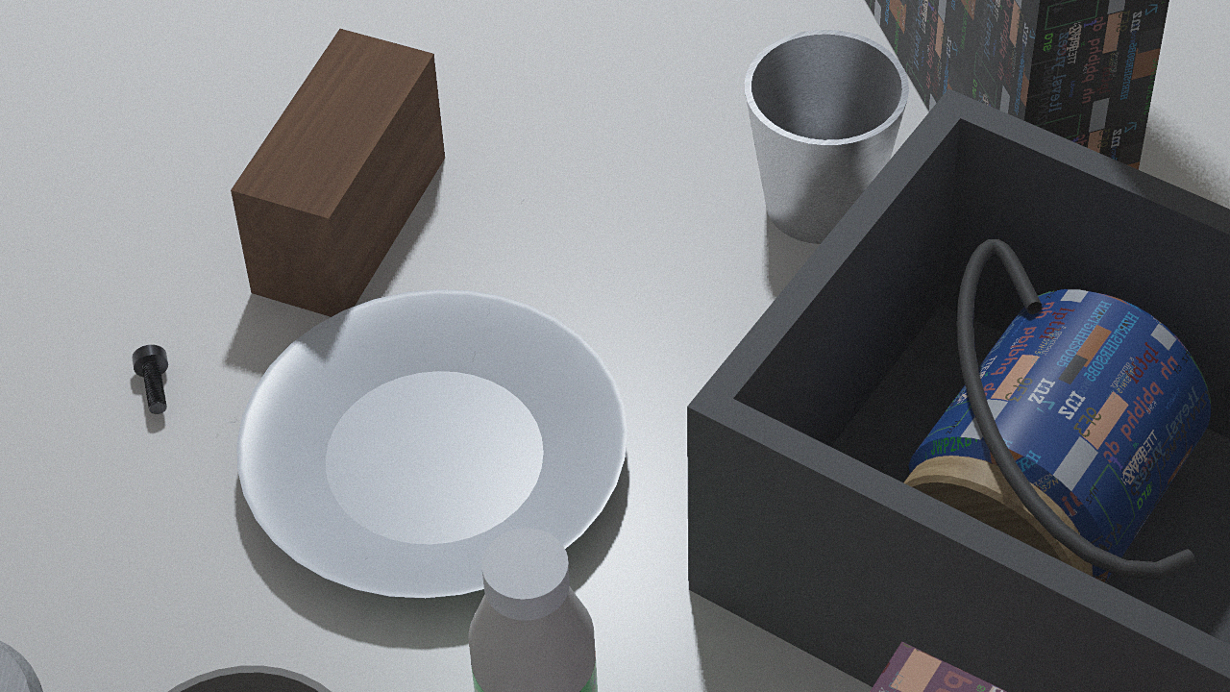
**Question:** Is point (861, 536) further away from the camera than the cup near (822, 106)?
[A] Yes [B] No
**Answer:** B

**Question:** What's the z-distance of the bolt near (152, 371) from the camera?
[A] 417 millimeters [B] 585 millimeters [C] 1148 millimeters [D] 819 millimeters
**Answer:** C

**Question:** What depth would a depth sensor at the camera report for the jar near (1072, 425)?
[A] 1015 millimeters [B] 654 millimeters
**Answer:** A

